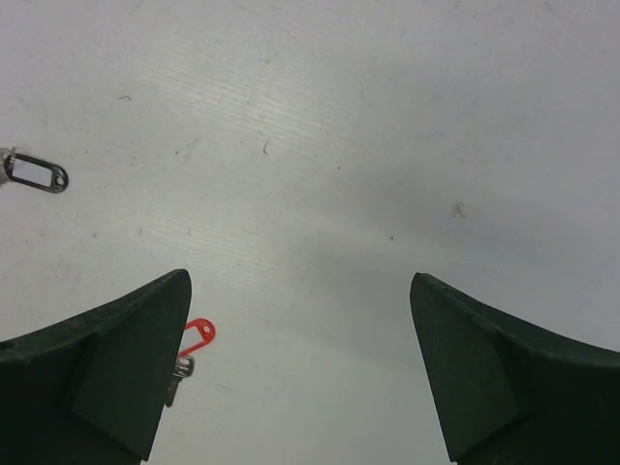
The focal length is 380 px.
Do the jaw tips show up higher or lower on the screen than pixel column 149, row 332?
higher
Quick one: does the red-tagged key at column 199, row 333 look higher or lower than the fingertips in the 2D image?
lower
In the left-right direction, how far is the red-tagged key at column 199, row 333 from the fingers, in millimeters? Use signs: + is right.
-85
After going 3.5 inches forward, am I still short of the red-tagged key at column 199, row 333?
no
